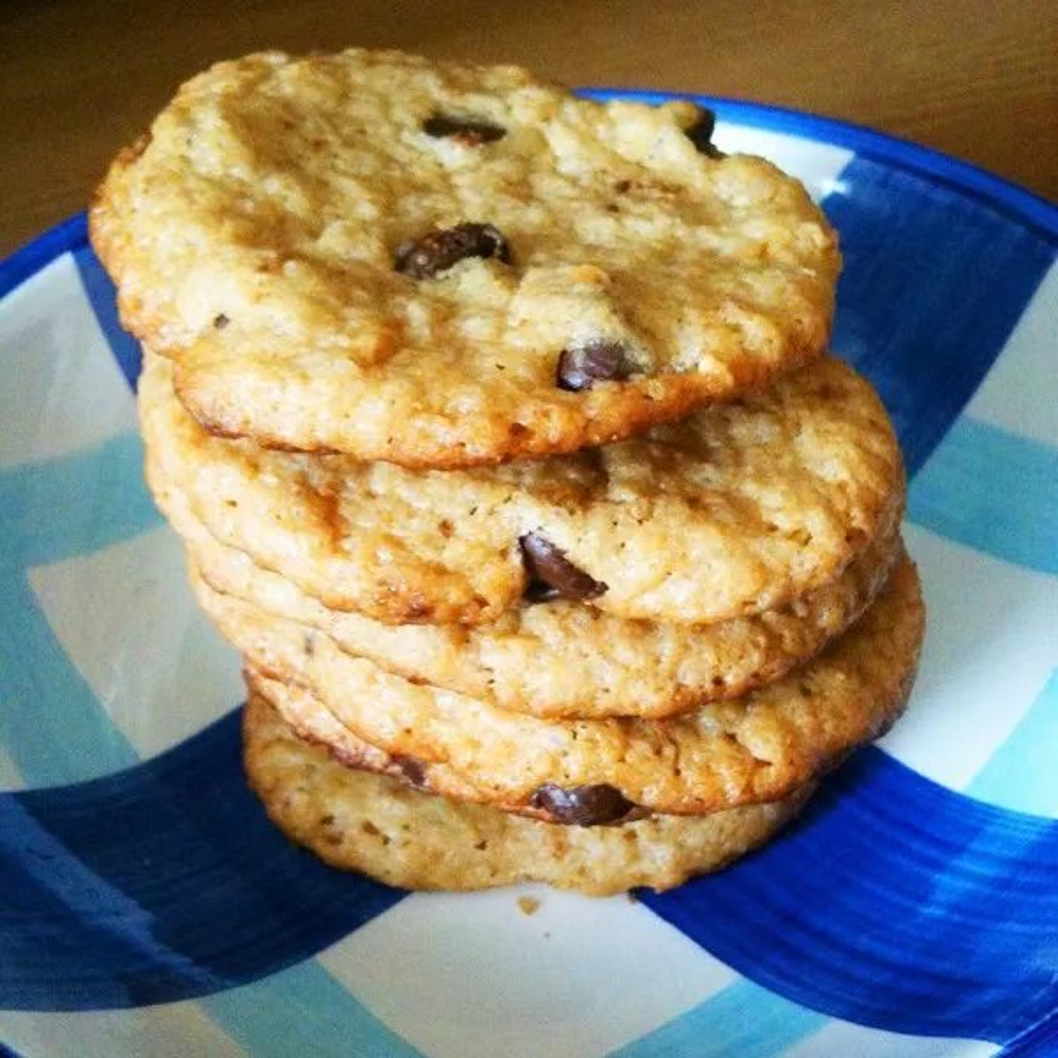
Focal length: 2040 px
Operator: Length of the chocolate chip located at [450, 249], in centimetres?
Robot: 1.1 centimeters
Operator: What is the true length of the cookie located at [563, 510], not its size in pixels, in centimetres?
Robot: 6.8 centimeters
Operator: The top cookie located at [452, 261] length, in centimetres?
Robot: 7.4 centimeters
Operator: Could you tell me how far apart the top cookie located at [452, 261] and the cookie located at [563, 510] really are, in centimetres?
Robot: 2.7 centimeters
